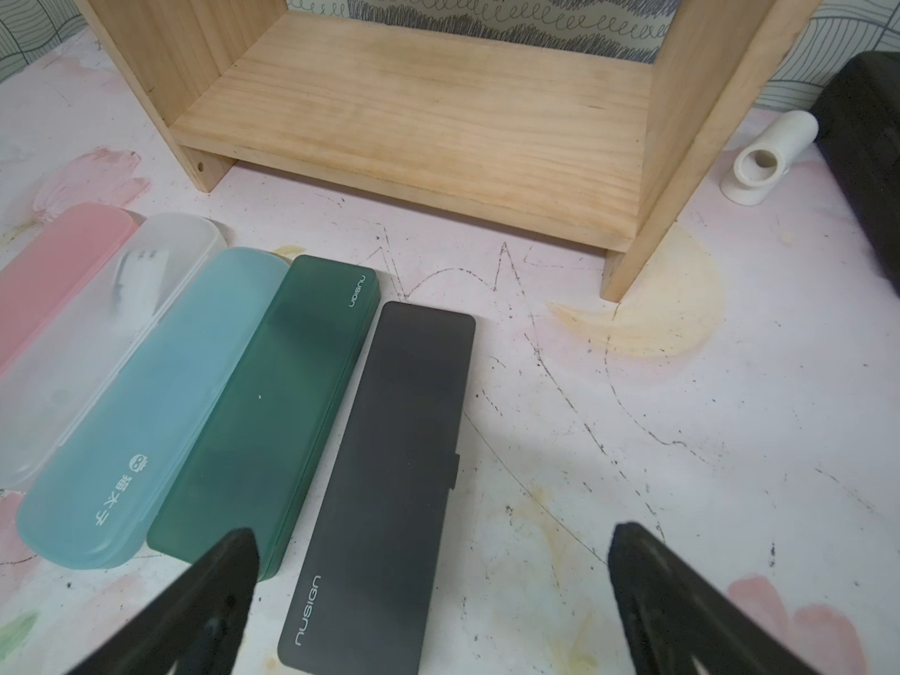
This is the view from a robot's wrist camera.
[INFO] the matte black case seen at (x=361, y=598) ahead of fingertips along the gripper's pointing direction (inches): 2.1
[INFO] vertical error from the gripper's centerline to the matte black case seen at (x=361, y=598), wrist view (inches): down 4.4
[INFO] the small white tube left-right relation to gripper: right
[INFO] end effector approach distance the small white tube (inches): 10.6
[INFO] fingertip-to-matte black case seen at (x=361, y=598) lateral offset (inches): left 1.4
